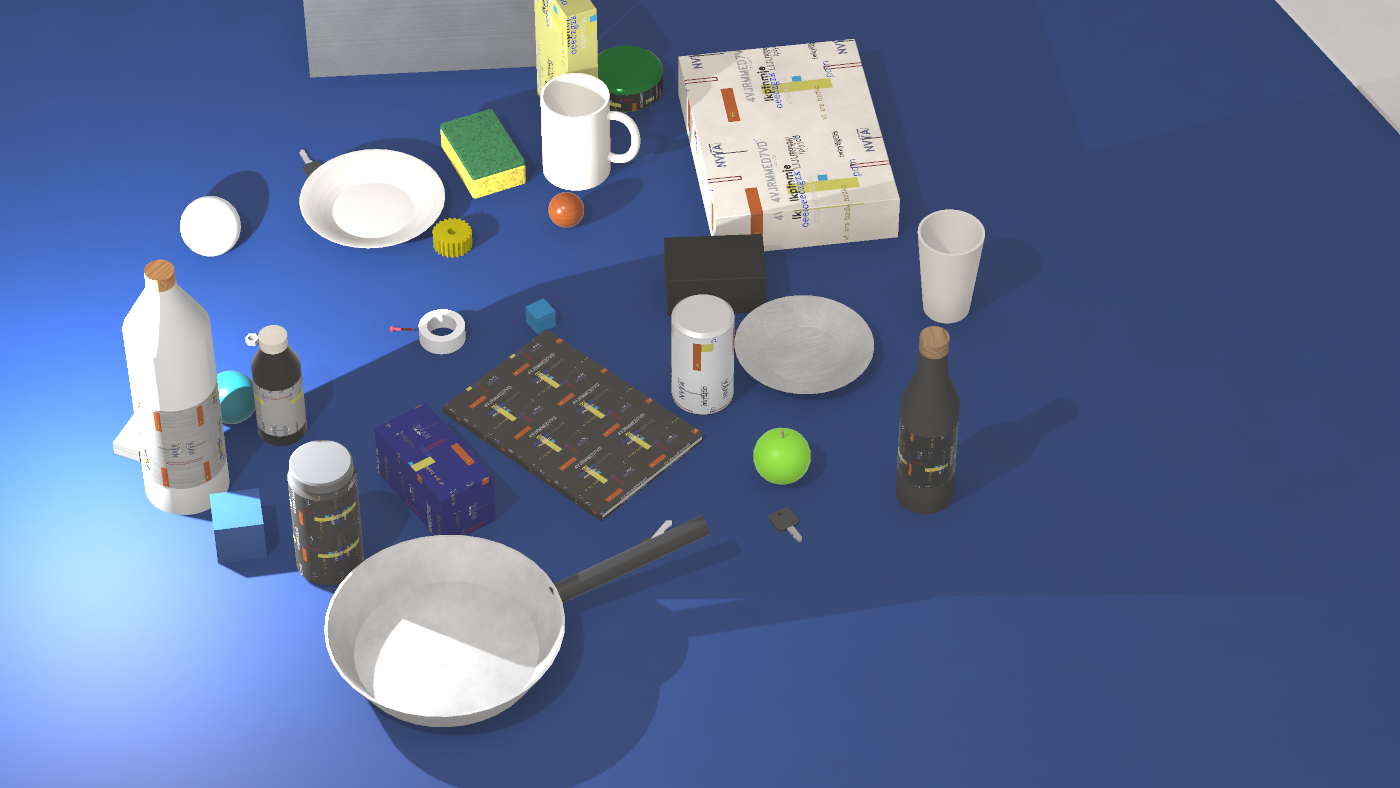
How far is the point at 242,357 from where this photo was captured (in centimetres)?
424.0

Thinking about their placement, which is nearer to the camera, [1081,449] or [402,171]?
[1081,449]

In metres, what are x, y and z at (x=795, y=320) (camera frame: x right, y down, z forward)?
(0.104, -0.080, 4.271)

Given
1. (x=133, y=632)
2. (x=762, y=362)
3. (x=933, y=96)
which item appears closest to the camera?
(x=133, y=632)

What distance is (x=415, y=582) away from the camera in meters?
4.00

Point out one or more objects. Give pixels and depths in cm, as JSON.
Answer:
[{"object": "cup", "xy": [949, 263], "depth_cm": 420.2}, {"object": "can", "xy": [631, 77], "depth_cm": 450.8}]

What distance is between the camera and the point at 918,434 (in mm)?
4001

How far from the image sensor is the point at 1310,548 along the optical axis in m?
4.05

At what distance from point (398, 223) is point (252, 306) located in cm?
20.0

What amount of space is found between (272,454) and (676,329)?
1.466ft

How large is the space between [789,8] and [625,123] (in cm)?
36.4

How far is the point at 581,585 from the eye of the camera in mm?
3953

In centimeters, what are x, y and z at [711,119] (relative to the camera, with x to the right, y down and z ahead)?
(1.3, -30.9, 442.2)

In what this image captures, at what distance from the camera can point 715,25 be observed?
4.63 m

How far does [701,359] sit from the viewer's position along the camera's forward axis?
411.7 centimetres

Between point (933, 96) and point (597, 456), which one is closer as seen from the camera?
point (597, 456)

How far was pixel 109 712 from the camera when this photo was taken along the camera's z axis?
3.89 meters

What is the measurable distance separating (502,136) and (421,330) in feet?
1.00
